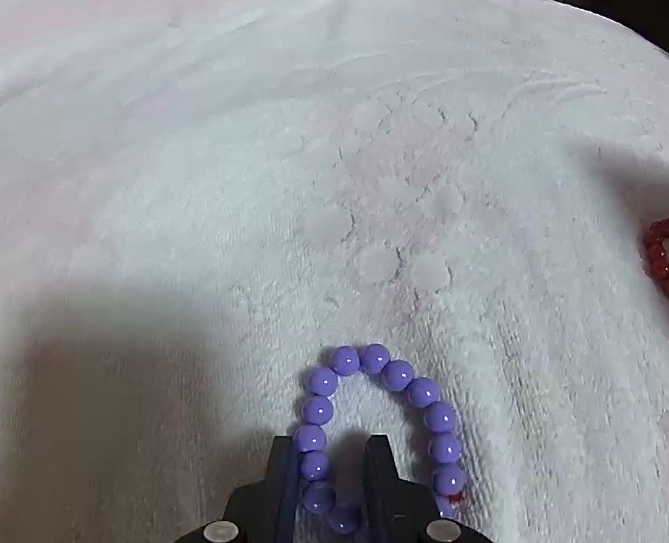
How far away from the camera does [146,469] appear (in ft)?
0.370

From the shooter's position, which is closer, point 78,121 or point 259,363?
point 259,363

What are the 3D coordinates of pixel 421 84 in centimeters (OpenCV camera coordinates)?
(5.1, -11.3, 24.2)

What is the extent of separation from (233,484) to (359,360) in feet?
0.177

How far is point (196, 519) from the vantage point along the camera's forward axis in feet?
0.342

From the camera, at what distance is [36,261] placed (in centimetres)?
16.3

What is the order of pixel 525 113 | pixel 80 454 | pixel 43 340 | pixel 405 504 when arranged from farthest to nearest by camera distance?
pixel 525 113, pixel 43 340, pixel 80 454, pixel 405 504

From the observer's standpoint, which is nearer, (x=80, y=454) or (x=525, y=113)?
(x=80, y=454)

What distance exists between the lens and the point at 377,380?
0.132m

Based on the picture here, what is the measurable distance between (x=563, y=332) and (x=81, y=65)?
16.08 inches

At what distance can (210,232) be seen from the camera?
169mm

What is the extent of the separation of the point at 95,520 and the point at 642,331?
0.206 m

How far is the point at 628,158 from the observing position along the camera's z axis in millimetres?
215

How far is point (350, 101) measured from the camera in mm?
225

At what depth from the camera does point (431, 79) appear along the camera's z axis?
0.248 meters

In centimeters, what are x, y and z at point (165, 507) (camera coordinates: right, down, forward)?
(-4.9, 6.6, 10.6)

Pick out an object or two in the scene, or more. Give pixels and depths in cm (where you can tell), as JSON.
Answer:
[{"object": "white towel", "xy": [200, 148], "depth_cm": 20.2}, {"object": "purple bracelet", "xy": [421, 394]}]

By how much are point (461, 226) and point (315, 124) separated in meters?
0.091
